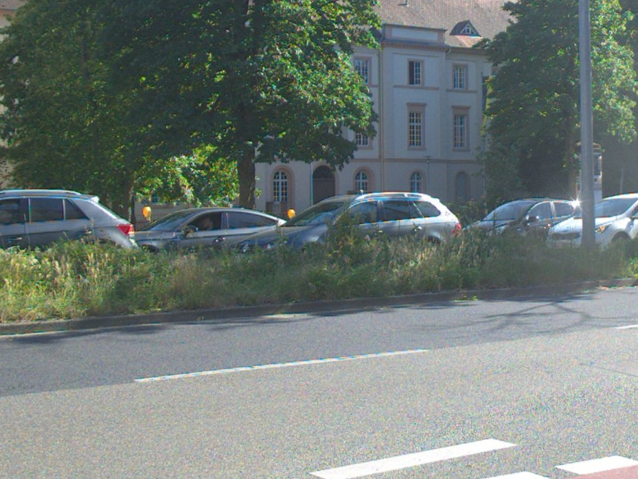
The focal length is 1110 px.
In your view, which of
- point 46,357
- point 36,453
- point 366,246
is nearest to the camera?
point 36,453

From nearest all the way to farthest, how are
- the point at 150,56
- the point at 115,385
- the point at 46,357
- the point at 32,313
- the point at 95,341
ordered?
the point at 115,385 < the point at 46,357 < the point at 95,341 < the point at 32,313 < the point at 150,56

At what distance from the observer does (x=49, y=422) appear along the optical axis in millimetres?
7963

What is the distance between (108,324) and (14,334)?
108 centimetres

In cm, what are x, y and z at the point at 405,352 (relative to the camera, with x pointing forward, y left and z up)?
(1111, -87, -108)

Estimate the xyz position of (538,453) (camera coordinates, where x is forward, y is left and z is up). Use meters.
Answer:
(6.80, -1.35, -1.26)

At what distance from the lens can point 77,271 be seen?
47.8ft

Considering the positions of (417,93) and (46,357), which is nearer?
(46,357)

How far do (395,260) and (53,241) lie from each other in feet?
16.1

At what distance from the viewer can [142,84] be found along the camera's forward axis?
124 feet

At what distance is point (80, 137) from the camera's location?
4232 cm

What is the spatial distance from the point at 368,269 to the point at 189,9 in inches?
896

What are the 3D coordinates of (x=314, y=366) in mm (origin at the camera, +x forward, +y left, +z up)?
(10303, 33, -1109)

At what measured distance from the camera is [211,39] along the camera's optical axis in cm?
3584

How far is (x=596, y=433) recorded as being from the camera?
7399mm

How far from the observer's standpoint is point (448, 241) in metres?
18.2

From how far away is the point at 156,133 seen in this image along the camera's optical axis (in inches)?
1394

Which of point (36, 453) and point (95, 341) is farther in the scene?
point (95, 341)

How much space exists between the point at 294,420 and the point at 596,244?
40.9ft

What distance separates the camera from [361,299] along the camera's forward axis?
1549 cm

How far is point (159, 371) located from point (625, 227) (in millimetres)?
15190

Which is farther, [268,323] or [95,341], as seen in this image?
[268,323]

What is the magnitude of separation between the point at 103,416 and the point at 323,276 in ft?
24.4
